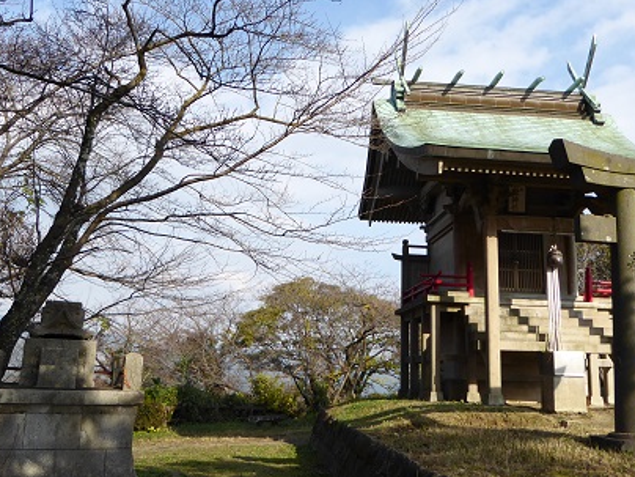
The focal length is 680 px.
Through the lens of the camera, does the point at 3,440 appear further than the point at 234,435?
No

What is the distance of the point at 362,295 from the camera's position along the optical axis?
24833 millimetres

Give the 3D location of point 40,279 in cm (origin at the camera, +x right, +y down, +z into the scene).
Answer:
(-339, 50, 826)

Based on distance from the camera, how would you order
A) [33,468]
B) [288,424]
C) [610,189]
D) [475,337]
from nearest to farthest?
[33,468], [610,189], [475,337], [288,424]

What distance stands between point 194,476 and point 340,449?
2467 mm

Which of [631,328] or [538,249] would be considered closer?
[631,328]

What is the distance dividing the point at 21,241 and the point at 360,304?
49.2 feet

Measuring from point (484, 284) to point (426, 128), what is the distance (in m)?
3.84

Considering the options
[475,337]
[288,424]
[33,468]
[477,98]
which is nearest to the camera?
[33,468]

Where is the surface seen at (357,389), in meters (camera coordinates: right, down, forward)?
(1.42, 5.38, 24.35)

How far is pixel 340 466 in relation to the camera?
1076 cm

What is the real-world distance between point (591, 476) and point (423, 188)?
13.1m

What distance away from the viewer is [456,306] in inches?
596

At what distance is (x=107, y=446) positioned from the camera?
7.01 m

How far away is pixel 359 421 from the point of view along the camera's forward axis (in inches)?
483

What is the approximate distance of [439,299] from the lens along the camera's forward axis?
591 inches

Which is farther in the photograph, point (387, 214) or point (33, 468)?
point (387, 214)

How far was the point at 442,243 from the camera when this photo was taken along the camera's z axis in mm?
17368

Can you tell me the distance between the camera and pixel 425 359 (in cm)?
1545

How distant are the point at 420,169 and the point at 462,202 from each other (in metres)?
2.22

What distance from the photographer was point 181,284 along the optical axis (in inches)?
427

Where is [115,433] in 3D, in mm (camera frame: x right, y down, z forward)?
(-2108, 2034, 7068)

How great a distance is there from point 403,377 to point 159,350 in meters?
9.72
